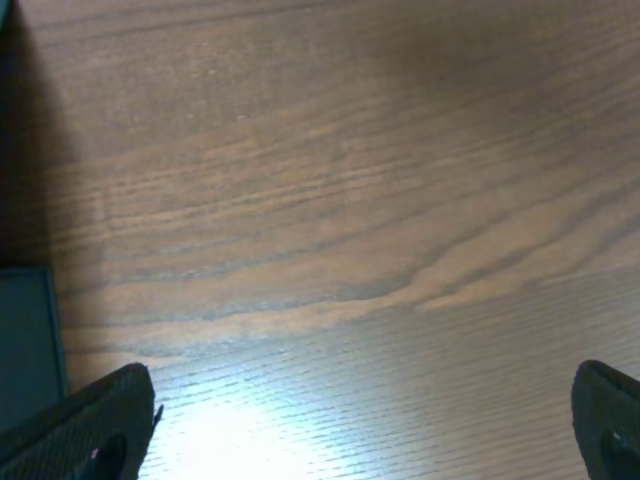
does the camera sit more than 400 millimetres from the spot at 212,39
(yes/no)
No
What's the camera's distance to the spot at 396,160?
I'd estimate 25.5 centimetres.
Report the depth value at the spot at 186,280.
I'd say 26.4 centimetres.
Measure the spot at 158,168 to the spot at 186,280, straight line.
6.9 centimetres or so.
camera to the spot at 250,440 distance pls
Close to 26.1 centimetres.
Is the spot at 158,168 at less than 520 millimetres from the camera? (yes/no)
Yes
